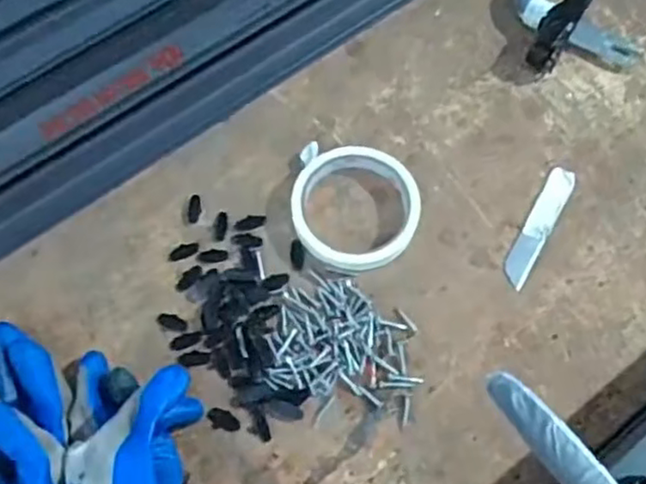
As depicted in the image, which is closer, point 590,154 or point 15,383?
point 15,383

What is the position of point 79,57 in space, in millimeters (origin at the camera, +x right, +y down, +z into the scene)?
(-195, -148, 535)

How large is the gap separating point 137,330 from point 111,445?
0.355 ft

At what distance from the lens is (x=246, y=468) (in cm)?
44.6

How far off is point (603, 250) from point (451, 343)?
13.9cm

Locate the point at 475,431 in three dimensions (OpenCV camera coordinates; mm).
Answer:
(105, 130, 460)

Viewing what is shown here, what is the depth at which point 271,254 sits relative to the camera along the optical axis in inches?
19.51

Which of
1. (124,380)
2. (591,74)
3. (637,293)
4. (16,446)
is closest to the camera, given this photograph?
(16,446)

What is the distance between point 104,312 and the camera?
0.475 meters

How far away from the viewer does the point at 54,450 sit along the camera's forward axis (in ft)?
1.293

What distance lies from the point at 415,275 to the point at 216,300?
0.480ft

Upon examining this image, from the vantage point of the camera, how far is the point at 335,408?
0.459 m

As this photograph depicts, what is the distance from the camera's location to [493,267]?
499 millimetres

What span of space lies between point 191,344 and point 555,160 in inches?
12.36

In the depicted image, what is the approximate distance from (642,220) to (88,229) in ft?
1.373

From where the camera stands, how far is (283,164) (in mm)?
526

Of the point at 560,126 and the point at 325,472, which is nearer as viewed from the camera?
the point at 325,472

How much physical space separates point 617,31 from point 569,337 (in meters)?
0.274

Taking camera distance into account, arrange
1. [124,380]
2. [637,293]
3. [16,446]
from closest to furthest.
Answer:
[16,446] → [124,380] → [637,293]

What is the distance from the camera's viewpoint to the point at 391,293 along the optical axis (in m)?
0.488

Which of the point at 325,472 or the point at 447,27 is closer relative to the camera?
the point at 325,472

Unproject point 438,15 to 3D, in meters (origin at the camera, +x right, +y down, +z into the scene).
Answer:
(0.099, -0.194, 0.571)

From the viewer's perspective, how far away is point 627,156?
20.88 inches
